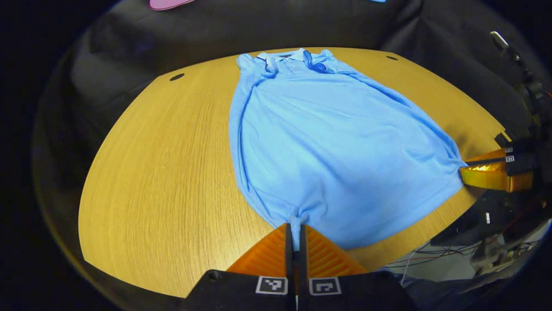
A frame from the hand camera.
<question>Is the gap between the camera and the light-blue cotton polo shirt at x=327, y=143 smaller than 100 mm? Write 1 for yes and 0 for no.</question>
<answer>0</answer>
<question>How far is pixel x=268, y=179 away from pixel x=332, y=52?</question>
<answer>591 mm</answer>
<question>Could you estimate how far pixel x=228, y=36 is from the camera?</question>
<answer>478 mm</answer>
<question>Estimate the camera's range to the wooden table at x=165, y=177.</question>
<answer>197 mm</answer>
